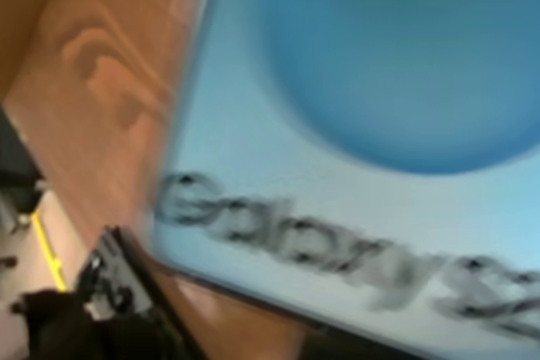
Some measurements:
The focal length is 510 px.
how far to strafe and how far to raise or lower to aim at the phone Right 3.3 centimeters and up 5.3 centimeters
